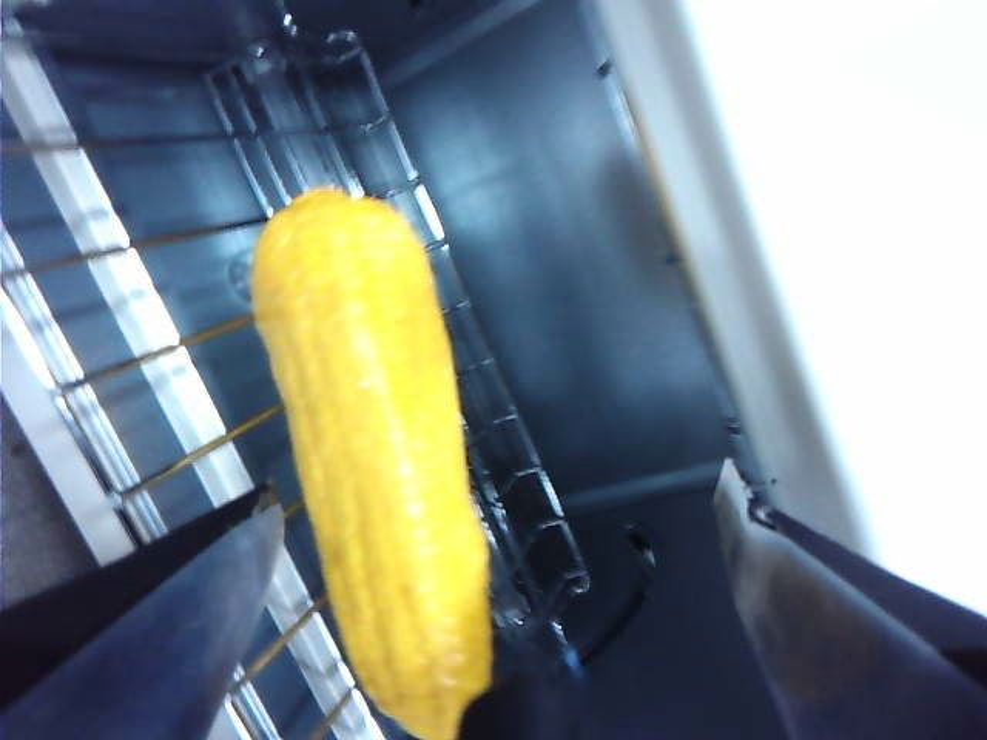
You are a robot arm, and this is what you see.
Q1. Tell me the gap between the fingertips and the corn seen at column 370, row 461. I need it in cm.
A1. Around 2.7 centimeters.

